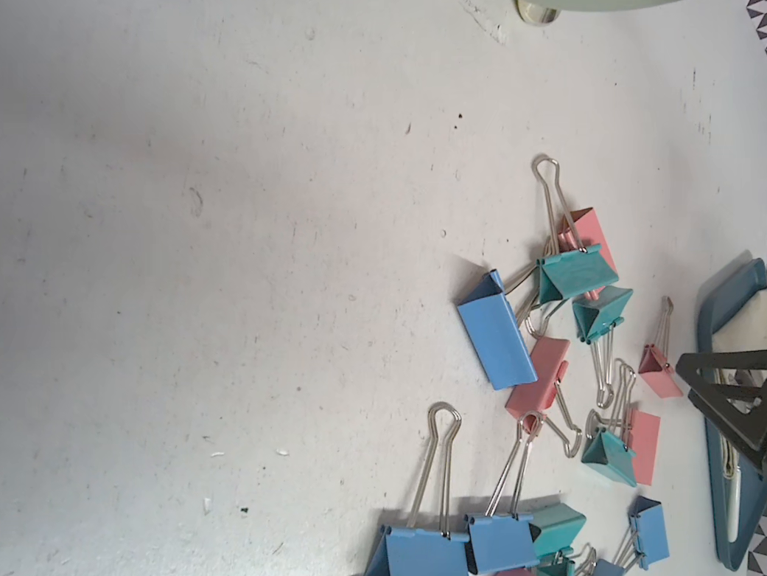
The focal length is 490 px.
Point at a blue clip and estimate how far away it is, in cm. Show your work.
Position in the image: (490, 322)
Endpoints: (476, 287), (515, 385)
Size in the image = sqrt((515 - 476)**2 + (385 - 287)**2) = 105 px
True size ~ 5.4 cm
Distance = focal length * true size / size in the image = 490 * 5.4 / 105 = 25.2 cm
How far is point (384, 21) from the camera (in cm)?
21.6
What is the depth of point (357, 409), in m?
0.21
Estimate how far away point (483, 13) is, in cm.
26.2
